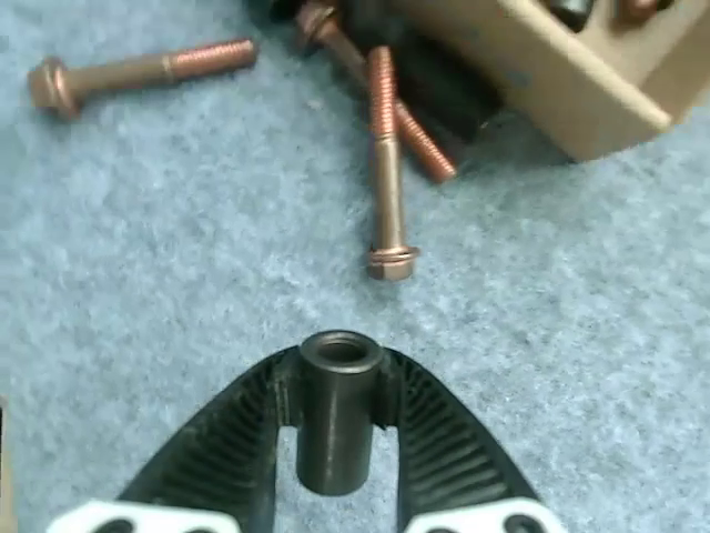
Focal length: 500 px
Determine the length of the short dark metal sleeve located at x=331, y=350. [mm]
I'd put the short dark metal sleeve located at x=331, y=350 at 38 millimeters.

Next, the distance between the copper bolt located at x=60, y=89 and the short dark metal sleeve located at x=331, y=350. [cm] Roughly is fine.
I'd say 13 centimeters.

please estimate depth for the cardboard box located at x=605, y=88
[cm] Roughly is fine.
I'd say 13 centimeters.

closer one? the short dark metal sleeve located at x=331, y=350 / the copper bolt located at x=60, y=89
The short dark metal sleeve is closer.

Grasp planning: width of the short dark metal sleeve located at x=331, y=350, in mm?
Maybe 16 millimeters.

